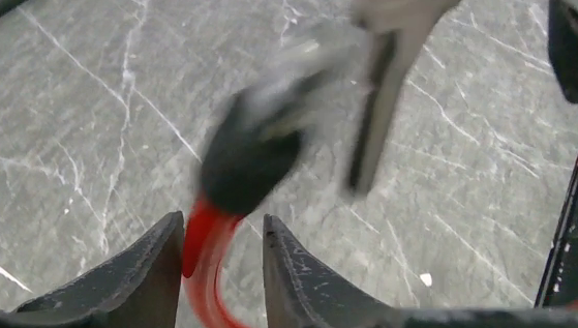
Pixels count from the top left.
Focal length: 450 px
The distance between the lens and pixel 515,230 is 37.7 cm.
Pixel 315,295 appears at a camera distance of 8.3 cm.
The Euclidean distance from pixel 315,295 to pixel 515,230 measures 34.4 cm.
